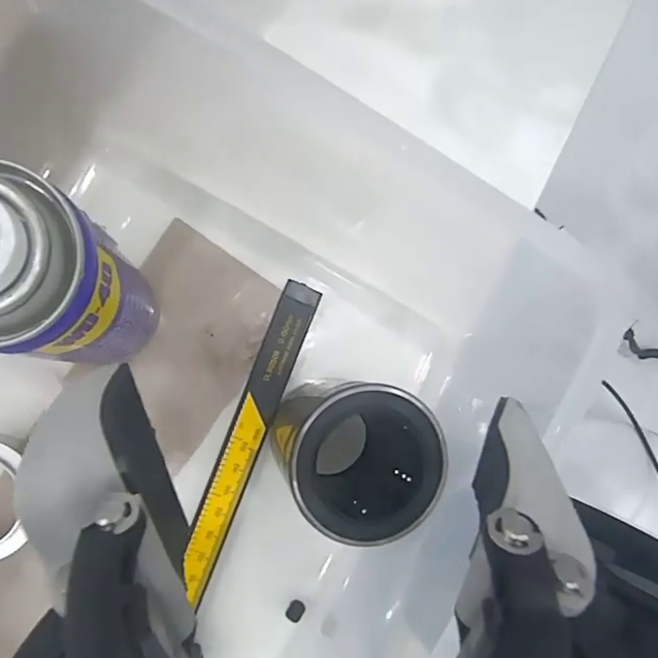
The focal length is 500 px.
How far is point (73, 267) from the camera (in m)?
0.112
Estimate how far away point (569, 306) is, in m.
0.144
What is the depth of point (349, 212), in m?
0.205
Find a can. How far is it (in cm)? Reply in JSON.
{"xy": [360, 454], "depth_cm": 21.8}
